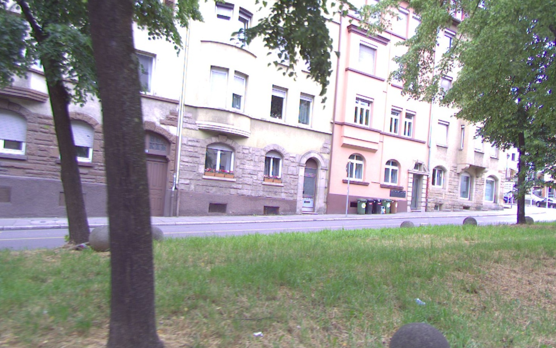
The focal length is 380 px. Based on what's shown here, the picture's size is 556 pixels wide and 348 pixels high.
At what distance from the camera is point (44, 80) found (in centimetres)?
633

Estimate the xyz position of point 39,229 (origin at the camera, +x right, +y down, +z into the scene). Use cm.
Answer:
(-733, 163, 1156)

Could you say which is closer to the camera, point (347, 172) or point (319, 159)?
point (319, 159)

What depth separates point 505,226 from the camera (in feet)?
40.2

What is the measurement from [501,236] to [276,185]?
13.1 m

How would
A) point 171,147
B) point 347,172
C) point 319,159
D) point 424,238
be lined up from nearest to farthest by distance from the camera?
point 424,238 → point 171,147 → point 319,159 → point 347,172

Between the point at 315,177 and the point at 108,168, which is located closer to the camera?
the point at 108,168

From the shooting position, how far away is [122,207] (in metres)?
2.68

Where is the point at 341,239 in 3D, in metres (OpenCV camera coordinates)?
(1.36, 1.36, 7.99)

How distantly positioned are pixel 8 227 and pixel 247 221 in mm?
8214

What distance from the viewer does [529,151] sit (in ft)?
43.8

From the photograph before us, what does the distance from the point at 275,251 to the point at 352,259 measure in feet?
4.40

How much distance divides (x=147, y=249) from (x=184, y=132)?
1270 cm

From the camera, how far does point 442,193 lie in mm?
28050

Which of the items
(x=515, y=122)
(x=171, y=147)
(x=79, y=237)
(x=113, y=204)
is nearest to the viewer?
(x=113, y=204)

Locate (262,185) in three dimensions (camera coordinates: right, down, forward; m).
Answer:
(-0.84, 0.62, 20.27)

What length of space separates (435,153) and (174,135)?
19.2 m

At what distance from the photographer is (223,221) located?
15.4 metres

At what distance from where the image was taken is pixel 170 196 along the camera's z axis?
17573 mm

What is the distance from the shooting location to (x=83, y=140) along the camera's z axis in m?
16.2

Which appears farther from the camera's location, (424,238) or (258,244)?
(424,238)

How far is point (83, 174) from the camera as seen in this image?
1593cm

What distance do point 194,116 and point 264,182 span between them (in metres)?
4.93
